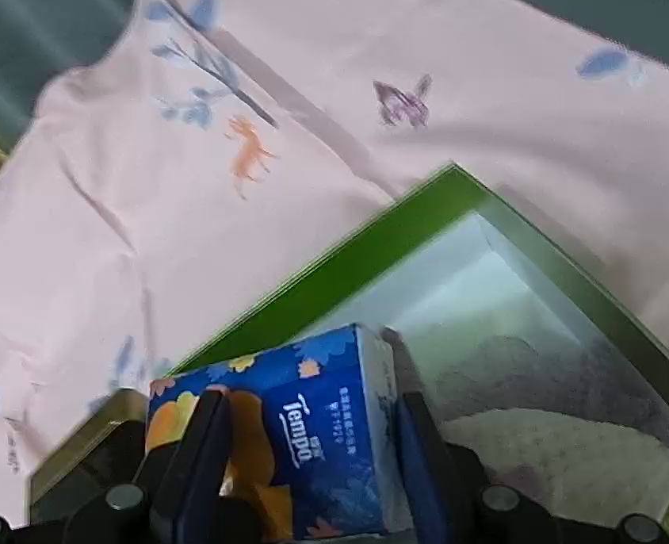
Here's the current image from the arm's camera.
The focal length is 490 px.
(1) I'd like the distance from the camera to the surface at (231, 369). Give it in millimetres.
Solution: Roughly 124 millimetres from the viewpoint.
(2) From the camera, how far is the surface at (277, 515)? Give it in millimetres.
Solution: It's 108 millimetres away.
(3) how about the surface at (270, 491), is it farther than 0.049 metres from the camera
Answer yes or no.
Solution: yes
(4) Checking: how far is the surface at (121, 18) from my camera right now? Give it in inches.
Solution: 31.4 inches, roughly.
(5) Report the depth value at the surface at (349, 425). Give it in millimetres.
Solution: I'd estimate 107 millimetres.
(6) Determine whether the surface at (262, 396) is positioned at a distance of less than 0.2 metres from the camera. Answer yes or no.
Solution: yes
